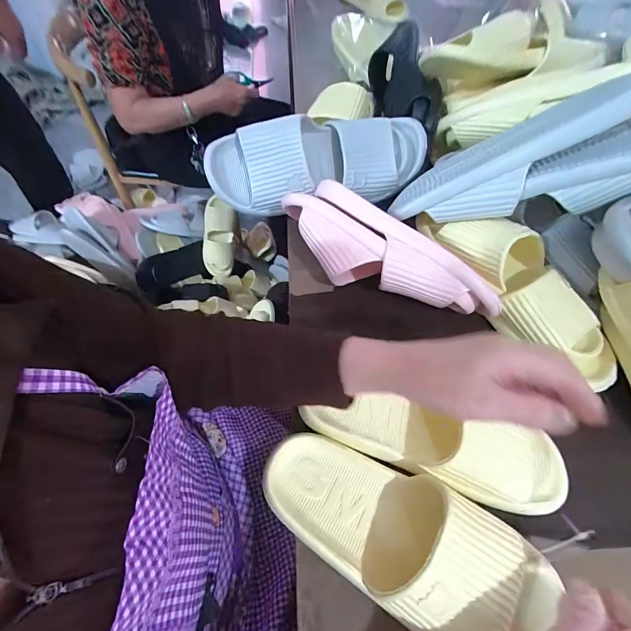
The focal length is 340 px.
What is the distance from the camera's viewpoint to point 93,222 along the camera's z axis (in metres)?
1.083

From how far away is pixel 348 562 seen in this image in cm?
28.8

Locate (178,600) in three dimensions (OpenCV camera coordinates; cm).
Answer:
(-9.1, 18.8, 22.3)

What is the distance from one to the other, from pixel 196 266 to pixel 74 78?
58.8cm

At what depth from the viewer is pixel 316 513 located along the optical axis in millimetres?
311

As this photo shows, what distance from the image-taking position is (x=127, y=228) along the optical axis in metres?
1.146

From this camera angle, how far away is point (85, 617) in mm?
168

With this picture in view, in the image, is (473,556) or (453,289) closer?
(473,556)

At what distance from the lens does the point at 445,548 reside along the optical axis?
0.835ft

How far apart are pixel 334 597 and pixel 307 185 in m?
0.444

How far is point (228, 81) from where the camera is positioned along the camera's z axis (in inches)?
31.78

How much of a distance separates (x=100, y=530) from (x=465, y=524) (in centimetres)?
25.4

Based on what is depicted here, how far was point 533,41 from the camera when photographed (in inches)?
19.95

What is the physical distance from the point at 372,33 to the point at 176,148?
1.917 ft

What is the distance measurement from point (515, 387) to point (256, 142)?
1.379 feet

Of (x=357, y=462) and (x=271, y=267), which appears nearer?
(x=357, y=462)

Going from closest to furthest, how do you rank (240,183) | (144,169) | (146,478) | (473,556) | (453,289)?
(146,478)
(473,556)
(453,289)
(240,183)
(144,169)

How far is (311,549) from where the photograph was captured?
300 millimetres

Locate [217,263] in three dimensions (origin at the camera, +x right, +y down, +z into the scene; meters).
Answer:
(-0.353, -0.186, 1.206)

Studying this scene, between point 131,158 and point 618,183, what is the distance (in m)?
1.158

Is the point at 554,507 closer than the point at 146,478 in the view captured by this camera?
No

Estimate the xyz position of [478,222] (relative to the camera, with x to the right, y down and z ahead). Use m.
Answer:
(0.200, -0.115, 0.423)

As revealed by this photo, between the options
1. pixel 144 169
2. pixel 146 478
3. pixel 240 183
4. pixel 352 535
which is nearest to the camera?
pixel 146 478
